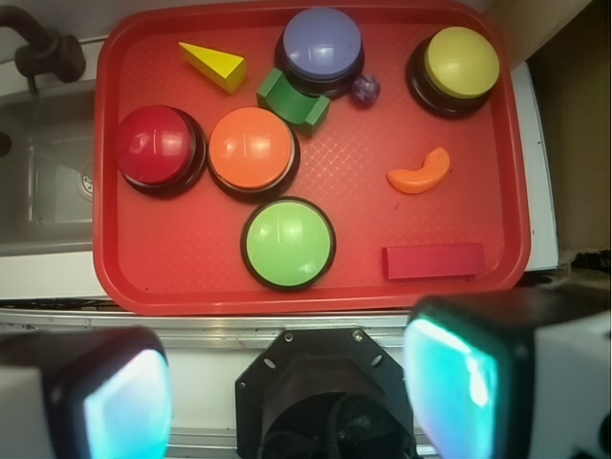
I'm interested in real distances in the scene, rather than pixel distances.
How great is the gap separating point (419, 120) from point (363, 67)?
7.6cm

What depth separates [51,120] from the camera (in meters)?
0.303

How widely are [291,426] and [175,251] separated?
0.597 feet

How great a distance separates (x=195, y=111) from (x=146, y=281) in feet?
0.560

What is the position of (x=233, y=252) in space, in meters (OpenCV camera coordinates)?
(-0.053, 0.018, 0.297)

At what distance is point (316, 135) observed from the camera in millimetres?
304

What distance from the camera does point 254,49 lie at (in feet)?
1.017

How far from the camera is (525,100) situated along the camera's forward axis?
315mm

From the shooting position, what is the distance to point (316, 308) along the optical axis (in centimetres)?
28.5

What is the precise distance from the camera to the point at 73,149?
0.302 m

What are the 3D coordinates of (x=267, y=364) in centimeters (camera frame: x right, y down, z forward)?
(-2.0, 11.4, 27.4)

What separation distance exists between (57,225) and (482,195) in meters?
0.418

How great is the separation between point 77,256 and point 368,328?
0.283m

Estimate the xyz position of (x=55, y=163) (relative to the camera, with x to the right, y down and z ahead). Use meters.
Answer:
(-0.235, -0.071, 0.301)

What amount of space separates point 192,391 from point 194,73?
30.7 centimetres

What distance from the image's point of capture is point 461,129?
307mm

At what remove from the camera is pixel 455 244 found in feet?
0.956

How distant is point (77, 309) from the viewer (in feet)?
0.958
